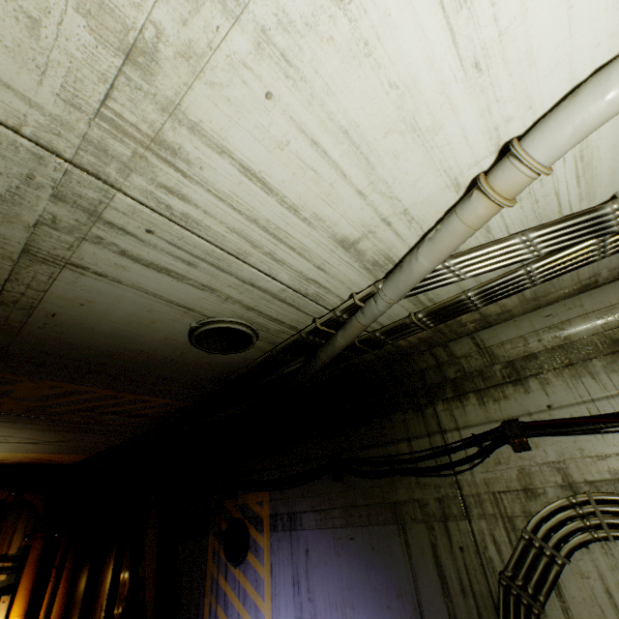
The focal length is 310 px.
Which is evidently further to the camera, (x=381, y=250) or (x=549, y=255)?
(x=549, y=255)

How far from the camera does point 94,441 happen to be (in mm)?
7895

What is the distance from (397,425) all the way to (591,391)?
8.56 ft

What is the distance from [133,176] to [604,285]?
506 centimetres

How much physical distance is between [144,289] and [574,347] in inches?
206

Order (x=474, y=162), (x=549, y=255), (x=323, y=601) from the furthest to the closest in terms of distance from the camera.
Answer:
(x=323, y=601) → (x=549, y=255) → (x=474, y=162)

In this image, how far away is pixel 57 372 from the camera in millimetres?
4352

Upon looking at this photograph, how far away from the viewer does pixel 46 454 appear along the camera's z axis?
28.2ft

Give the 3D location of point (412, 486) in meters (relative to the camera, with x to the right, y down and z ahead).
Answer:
(1.58, 2.72, 4.75)

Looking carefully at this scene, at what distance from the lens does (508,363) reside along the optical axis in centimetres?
449

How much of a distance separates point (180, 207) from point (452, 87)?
189 cm

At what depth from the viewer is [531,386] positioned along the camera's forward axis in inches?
166

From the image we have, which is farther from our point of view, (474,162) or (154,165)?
(474,162)

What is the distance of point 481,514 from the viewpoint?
409cm

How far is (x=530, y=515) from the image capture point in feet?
12.4

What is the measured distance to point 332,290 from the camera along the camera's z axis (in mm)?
3307

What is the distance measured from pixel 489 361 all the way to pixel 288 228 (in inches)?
152

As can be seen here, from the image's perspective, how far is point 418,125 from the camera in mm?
1912

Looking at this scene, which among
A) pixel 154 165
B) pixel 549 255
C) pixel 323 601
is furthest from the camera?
pixel 323 601

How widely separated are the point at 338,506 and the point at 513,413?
10.7 feet

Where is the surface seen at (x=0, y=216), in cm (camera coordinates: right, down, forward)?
(-216, -65, 217)

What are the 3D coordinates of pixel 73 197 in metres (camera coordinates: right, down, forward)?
(-1.61, -0.76, 2.10)

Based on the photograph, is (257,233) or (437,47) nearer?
(437,47)
